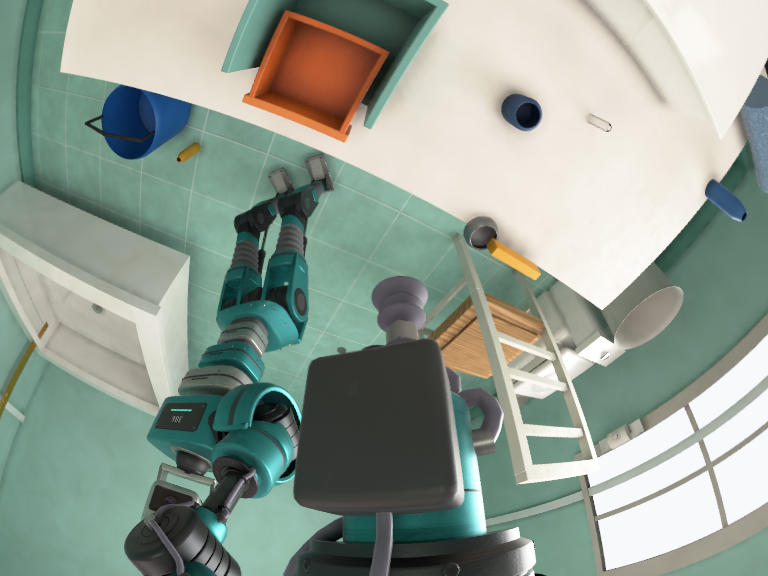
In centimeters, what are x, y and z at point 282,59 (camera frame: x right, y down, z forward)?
(-13.7, -30.8, 31.9)

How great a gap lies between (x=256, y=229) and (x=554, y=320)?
5.691ft

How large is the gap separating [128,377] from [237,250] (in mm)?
2282

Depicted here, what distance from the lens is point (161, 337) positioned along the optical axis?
49.26 inches

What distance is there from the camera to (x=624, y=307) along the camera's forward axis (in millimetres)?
1261

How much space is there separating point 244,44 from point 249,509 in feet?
10.40

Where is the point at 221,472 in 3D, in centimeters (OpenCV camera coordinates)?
(-22.5, 25.5, 33.0)

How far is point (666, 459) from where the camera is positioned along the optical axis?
45.12 inches

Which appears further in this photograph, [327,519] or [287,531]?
[327,519]

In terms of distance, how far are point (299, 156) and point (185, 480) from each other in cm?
283.1

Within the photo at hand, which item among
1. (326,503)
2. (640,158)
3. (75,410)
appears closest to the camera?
(326,503)

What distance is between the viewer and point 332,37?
0.996 feet

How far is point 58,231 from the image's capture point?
1.00 m

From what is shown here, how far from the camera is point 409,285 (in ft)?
0.42

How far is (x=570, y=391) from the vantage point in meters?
1.13

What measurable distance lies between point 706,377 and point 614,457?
0.86m

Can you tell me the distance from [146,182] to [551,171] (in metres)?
1.88

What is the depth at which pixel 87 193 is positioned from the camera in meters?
1.27

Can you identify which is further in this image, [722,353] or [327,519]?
[327,519]

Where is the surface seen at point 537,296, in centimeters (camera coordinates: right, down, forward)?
(106.6, 5.9, 195.4)

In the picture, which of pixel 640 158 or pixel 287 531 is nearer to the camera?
pixel 640 158

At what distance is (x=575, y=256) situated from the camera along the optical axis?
1.950 feet

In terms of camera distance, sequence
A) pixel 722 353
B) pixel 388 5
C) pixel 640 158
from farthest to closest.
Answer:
1. pixel 722 353
2. pixel 640 158
3. pixel 388 5
